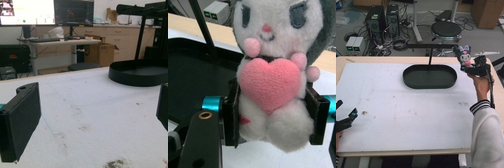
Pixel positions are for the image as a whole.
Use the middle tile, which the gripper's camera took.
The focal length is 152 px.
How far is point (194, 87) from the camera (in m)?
0.274
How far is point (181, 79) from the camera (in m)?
0.287
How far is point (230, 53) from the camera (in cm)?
29.1
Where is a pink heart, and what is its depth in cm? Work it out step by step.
Position in the image: (276, 66)
Opposite edges: (253, 101), (287, 60)
Size in pixels = sqrt((287 - 253)^2 + (101 - 60)^2) = 53 px
True size: about 2.7 cm
Depth = focal length * true size / size in pixels = 152 * 2.7 / 53 = 7.7 cm
